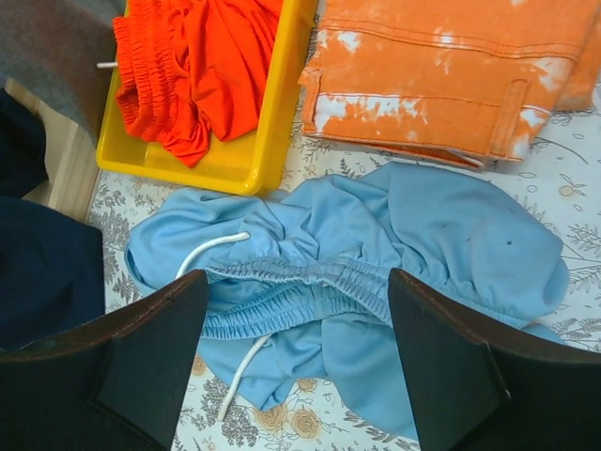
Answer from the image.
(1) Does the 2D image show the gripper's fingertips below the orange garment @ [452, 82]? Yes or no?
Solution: Yes.
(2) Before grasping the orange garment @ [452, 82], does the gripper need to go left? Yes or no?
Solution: no
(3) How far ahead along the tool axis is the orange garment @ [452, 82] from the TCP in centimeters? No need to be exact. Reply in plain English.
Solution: 19 cm more.
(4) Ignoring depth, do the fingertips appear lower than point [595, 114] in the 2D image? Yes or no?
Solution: Yes.
